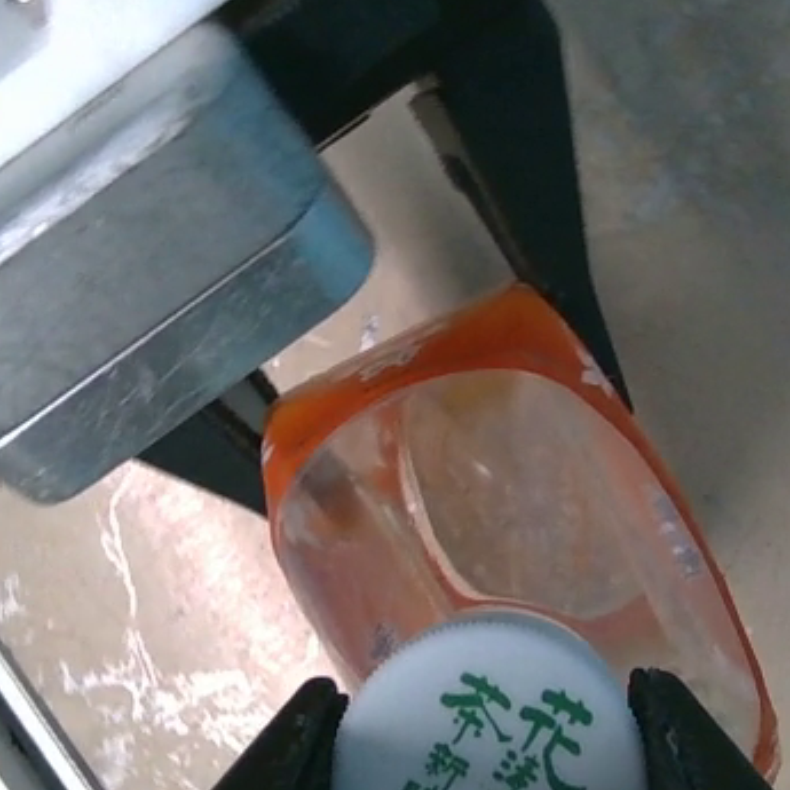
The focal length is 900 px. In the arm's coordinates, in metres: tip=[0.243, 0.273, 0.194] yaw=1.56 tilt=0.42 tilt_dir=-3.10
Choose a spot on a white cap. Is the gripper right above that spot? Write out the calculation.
White cap: pixel (491, 765)
Going straight down, the gripper lands at: (492, 721)
Gap right in the picture: about 0.000 m
Gap up in the picture: about 0.001 m
Picture right, in the arm's axes = (cos(yaw), sin(yaw)) = (cos(1.56), sin(1.56)) = (0.011, 1.000)
Picture up, in the arm's axes = (-sin(yaw), cos(yaw)) = (-1.000, 0.011)
Move = gap right * picture right + gap up * picture up = 0.000 * (0.011, 1.000) + 0.001 * (-1.000, 0.011) = (-0.001, 0.000) m
Target = tip + move = (0.243, 0.273) + (-0.001, 0.000) = (0.242, 0.273) m
Length of the move = sqrt((-0.001)^2 + 0.000^2) = 0.001 m
Lined up (within 0.02 m)? 0.001 < 0.02, so yes
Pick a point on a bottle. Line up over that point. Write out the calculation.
Bottle: pixel (465, 468)
Going straight down, the gripper lands at: (492, 721)
Gap right in the picture: about -0.006 m
Gap up in the picture: about 0.021 m
Picture right, in the arm's axes = (cos(yaw), sin(yaw)) = (cos(1.56), sin(1.56)) = (0.011, 1.000)
Picture up, in the arm's axes = (-sin(yaw), cos(yaw)) = (-1.000, 0.011)
Move = gap right * picture right + gap up * picture up = -0.006 * (0.011, 1.000) + 0.021 * (-1.000, 0.011) = (-0.021, -0.006) m
Target = tip + move = (0.243, 0.273) + (-0.021, -0.006) = (0.222, 0.267) m
Length of the move = sqrt((-0.021)^2 + (-0.006)^2) = 0.022 m
Lined up already (within 0.02 m)? 0.022 >= 0.02, so no
